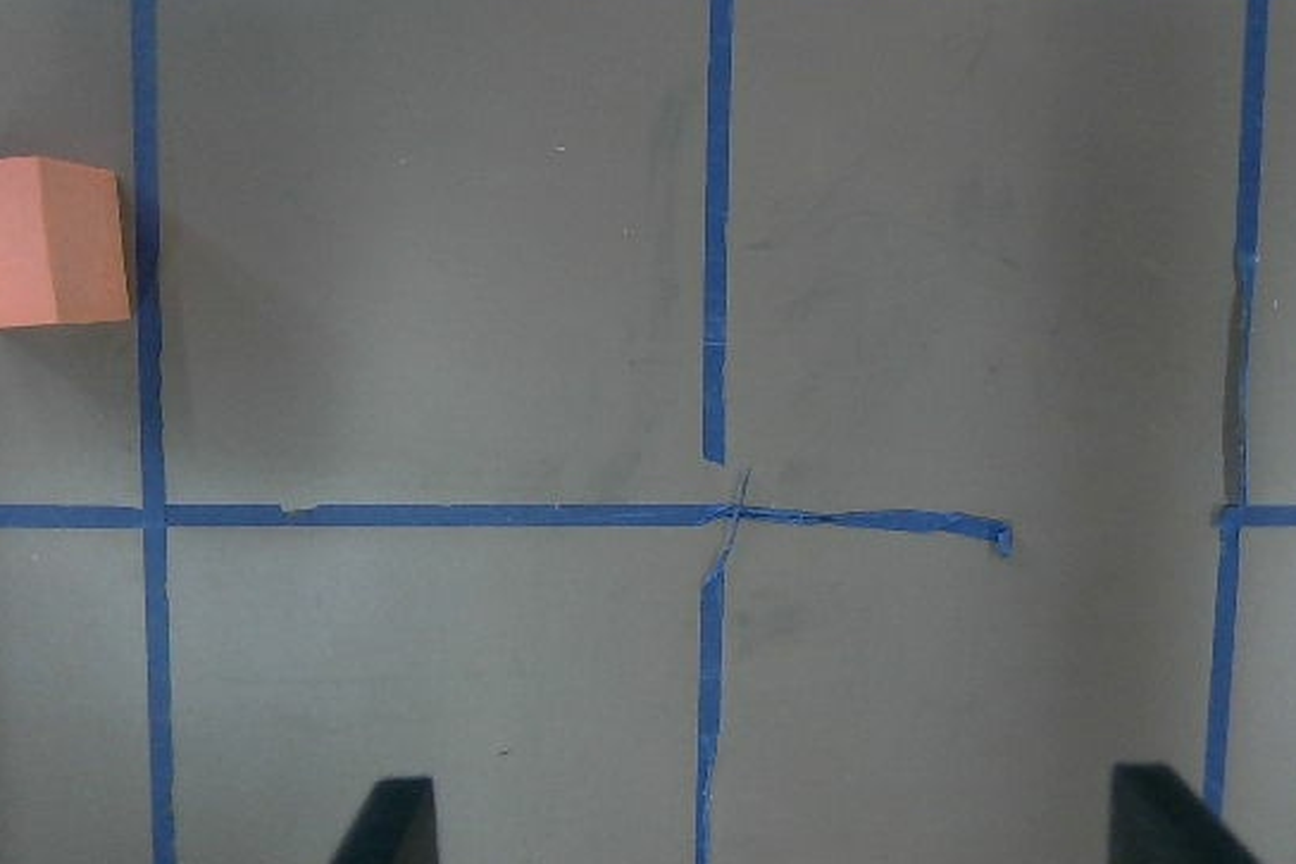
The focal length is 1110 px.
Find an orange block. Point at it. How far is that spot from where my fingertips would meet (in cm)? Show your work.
Where the fingertips would meet: at (766, 796), depth: about 16.0 cm
Orange block: at (20, 239), depth: about 41.0 cm
Ahead = object depth - fingertip depth = 41.0 - 16.0 = 25.0 cm
Right of the fingertips: about -25.8 cm
Down from the fingertips: about -11.7 cm
Distance = sqrt(ahead^2 + right^2 + down^2) = sqrt(25.0^2 + (-25.8)^2 + (-11.7)^2) = 37.8 cm
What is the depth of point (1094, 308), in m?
0.491
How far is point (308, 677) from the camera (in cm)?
49.2
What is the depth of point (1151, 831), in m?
0.132
